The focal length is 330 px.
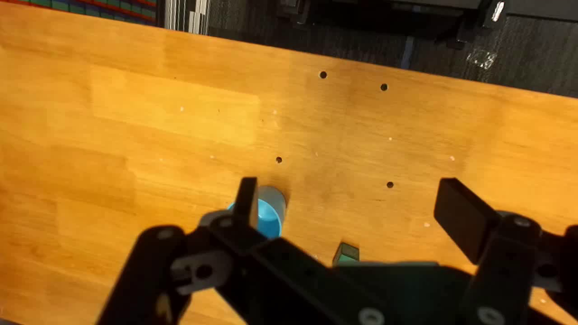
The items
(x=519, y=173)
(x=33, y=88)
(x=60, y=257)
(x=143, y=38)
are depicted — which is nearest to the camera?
(x=519, y=173)

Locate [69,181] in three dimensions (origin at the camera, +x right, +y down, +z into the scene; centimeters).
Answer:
(-37.4, 3.1, 56.5)

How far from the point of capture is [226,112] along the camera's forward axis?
48.1 centimetres

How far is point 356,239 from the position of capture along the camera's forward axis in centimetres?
48.0

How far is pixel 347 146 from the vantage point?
45.4 cm

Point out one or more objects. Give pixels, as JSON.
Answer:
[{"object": "cup", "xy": [270, 214]}]

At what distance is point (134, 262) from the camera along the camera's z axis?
92 millimetres

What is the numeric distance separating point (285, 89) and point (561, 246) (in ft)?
1.25

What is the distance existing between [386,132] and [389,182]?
68 mm

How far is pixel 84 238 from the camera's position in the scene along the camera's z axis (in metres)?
0.58

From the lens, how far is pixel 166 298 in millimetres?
81

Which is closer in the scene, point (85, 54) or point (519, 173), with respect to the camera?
point (519, 173)

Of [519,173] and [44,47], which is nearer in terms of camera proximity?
[519,173]

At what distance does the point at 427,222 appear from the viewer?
45.6 cm

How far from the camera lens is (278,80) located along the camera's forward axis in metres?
0.46

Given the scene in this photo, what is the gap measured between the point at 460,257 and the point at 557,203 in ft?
0.44

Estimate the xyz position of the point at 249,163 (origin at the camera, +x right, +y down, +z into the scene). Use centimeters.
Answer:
(-5.9, 0.0, 49.0)

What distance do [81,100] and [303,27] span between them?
905mm
